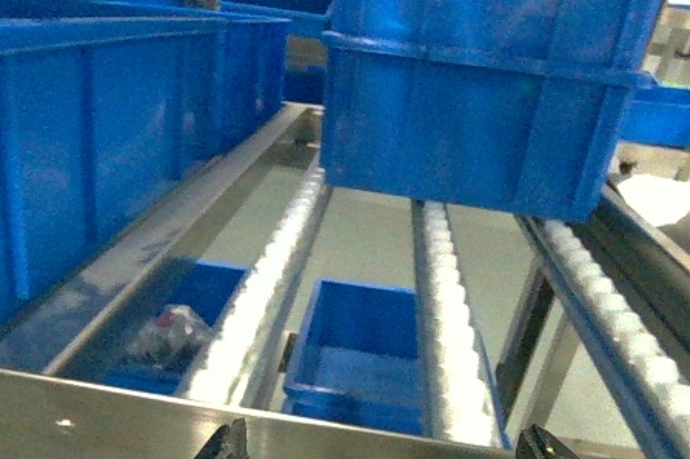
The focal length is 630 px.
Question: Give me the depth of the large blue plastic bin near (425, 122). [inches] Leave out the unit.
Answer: 27.2

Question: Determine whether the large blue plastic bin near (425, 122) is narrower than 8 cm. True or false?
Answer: False.

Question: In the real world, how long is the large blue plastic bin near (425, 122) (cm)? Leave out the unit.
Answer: 31.7

